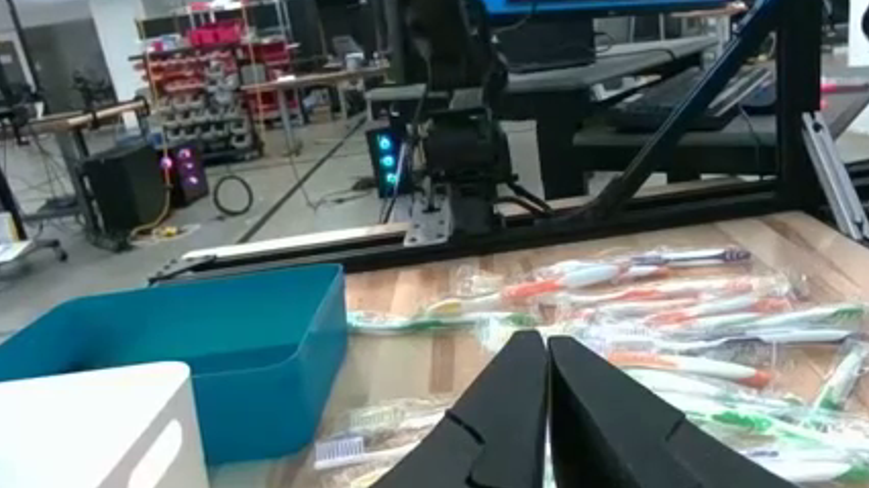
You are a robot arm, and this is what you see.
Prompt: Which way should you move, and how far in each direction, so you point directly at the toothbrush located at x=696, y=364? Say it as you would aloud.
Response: Right: fourteen centimetres, down: eighteen centimetres.

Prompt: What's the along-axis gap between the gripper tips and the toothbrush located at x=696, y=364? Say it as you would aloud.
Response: Thirty centimetres.

